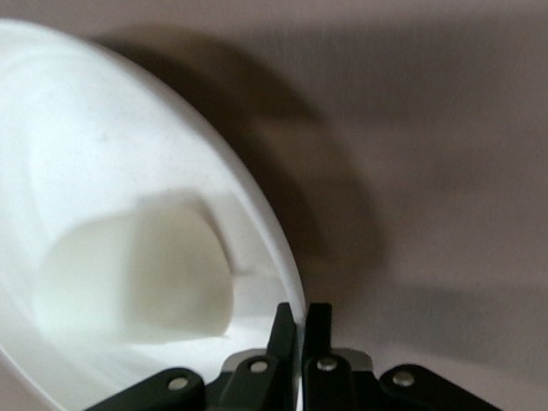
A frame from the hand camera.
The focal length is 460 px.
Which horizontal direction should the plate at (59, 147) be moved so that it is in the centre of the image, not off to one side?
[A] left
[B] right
B
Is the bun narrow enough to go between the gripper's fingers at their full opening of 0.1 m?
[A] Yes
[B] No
A
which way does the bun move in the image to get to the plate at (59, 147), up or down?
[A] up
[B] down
A
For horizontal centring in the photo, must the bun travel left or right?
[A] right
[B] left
A
